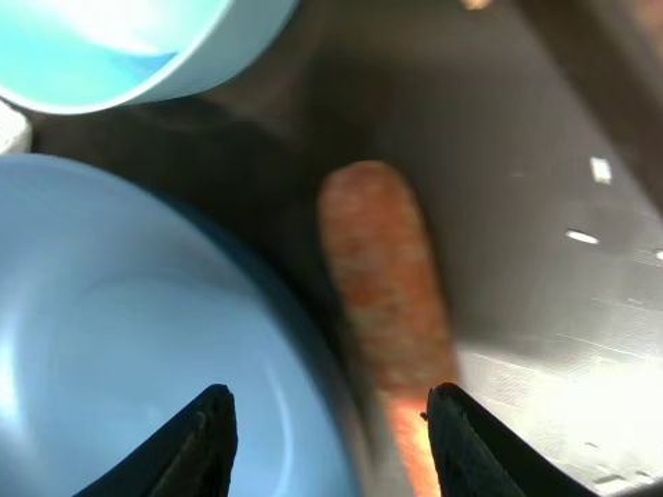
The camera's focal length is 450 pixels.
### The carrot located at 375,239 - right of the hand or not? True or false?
True.

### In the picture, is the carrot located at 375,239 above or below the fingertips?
Above.

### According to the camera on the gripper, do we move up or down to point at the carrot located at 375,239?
up

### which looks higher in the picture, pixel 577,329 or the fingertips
Pixel 577,329.

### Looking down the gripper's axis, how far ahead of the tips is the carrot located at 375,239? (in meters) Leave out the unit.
0.030

